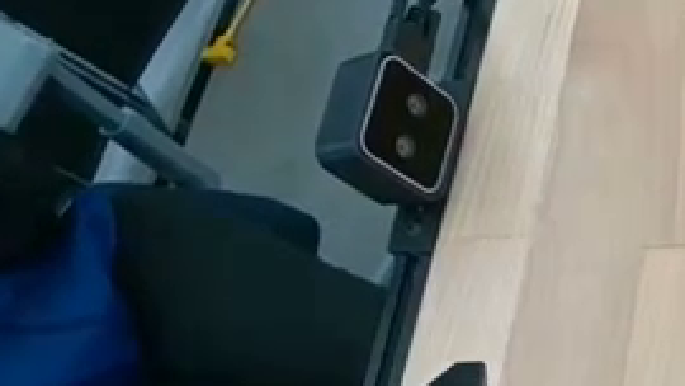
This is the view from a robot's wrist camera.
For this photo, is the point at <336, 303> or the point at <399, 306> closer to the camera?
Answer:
The point at <399, 306>
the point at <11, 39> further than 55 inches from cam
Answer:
No
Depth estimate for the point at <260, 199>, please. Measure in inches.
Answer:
37.3 inches
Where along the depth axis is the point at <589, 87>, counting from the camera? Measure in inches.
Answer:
12.1 inches
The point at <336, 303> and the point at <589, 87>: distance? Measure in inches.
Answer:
22.6 inches
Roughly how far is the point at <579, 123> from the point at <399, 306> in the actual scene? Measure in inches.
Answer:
4.0 inches
